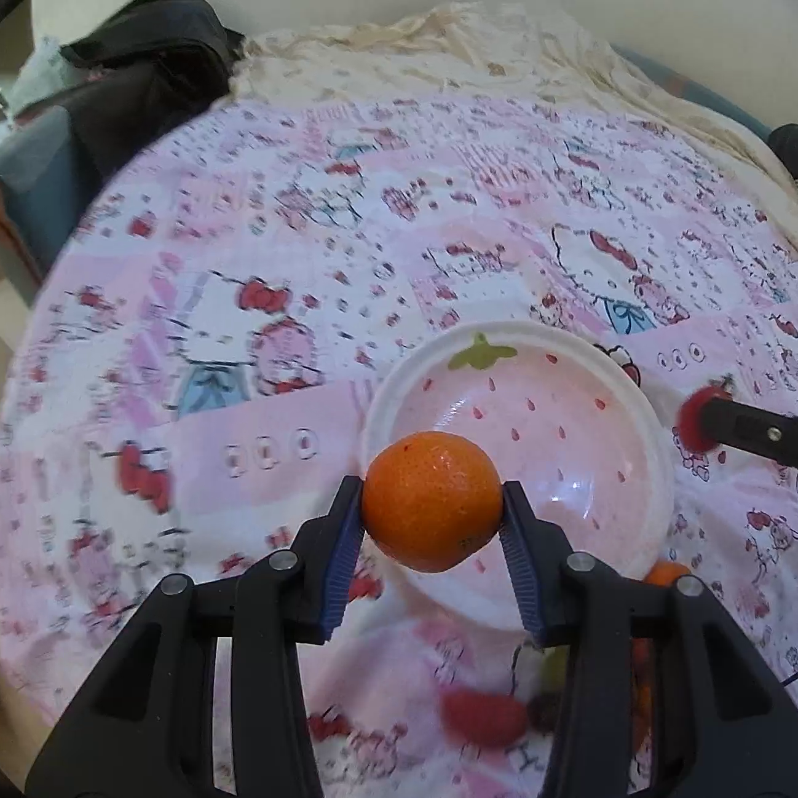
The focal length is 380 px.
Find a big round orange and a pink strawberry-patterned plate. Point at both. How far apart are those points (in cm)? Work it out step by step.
Big round orange: pixel (433, 491), depth ≈ 9.4 cm
Pink strawberry-patterned plate: pixel (562, 422), depth ≈ 25.3 cm
Difference in the image plane ≈ 9.2 cm
Depth difference = 25.3 − 9.4 = 15.9 cm
Straight-line distance = √(difference in the image plane² + depth difference²) = √(9.2² + 15.9²) = 18.4 cm
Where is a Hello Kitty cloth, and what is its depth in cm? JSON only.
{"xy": [224, 313], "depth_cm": 24.6}
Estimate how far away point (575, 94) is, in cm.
72.1
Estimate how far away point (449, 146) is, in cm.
41.2
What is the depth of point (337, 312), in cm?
25.9
